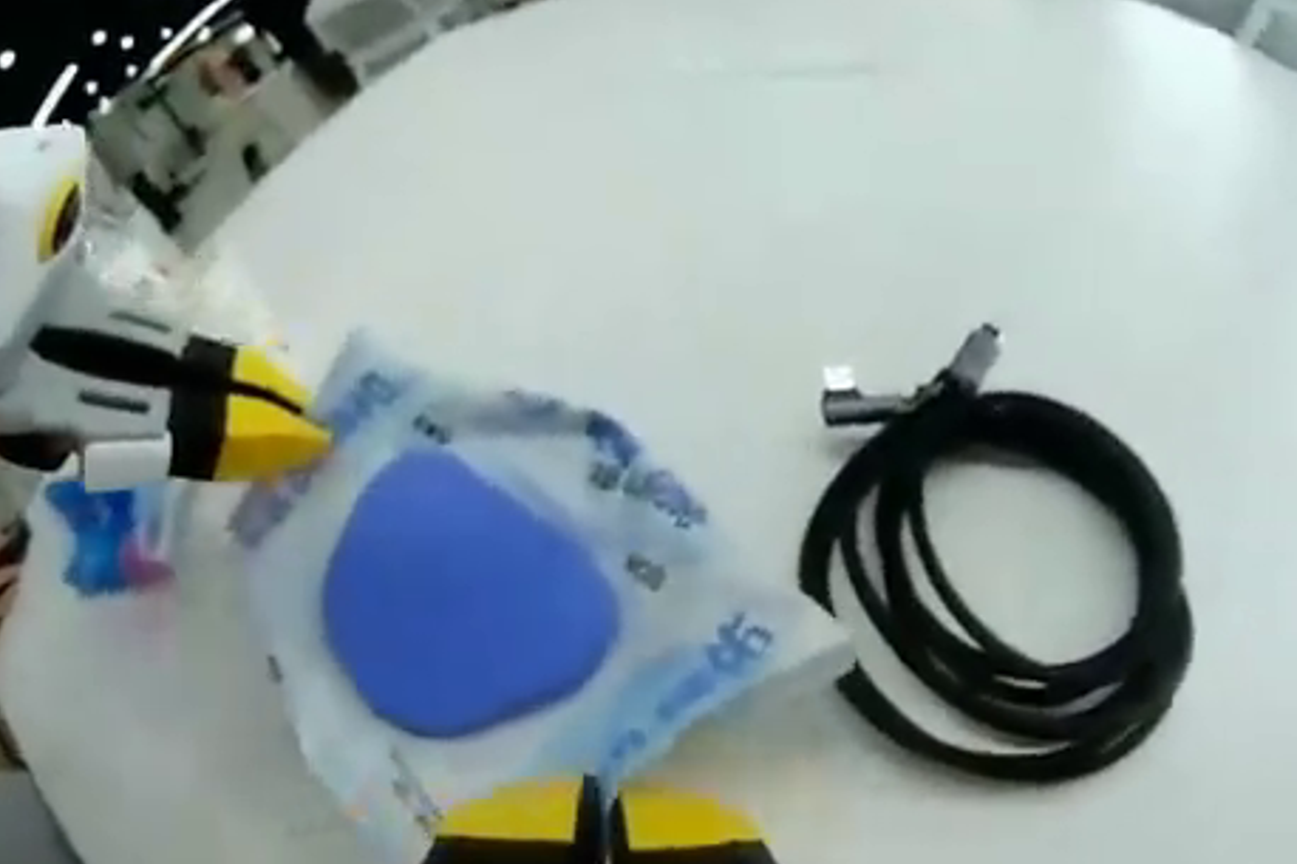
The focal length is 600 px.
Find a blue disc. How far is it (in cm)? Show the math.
Position in the image: (474, 613)
Endpoints: (385, 718), (528, 510)
Span in the image = √((528 − 385)² + (718 − 510)²) = 252 px
Real span ≈ 7.1 cm
Distance = focal length × real span / span in the image = 600 × 7.1 / 252 = 16.9 cm
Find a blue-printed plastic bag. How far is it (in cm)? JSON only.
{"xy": [712, 638], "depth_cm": 12.7}
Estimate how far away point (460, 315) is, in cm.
26.0
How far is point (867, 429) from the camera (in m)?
0.165
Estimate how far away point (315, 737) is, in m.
0.160
